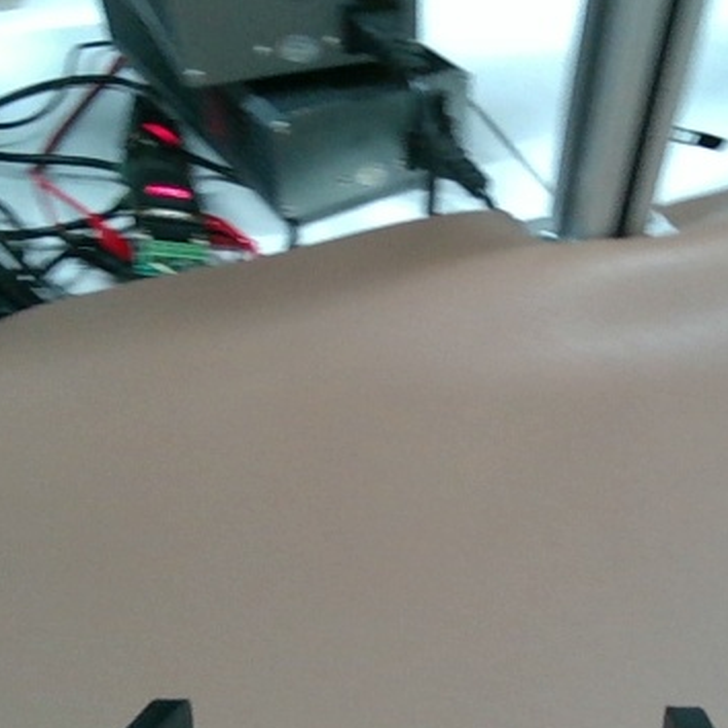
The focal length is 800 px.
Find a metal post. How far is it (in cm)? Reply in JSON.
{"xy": [634, 83], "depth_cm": 34.1}
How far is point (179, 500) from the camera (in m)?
0.284
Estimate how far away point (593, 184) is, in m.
0.378
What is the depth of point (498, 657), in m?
0.253
